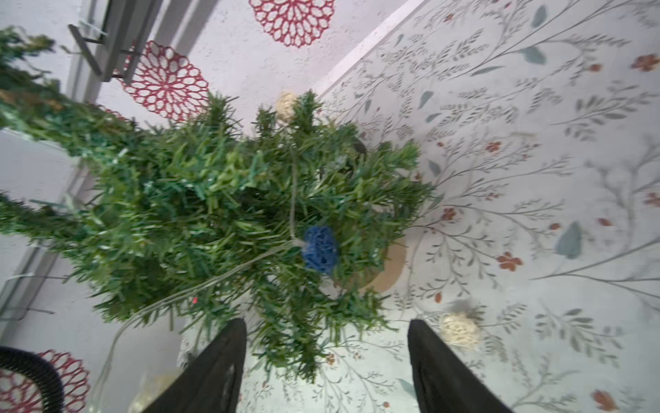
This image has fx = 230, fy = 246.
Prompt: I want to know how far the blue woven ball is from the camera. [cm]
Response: 17.1 centimetres.

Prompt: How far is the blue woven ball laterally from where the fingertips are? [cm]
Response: Left: 0.7 centimetres.

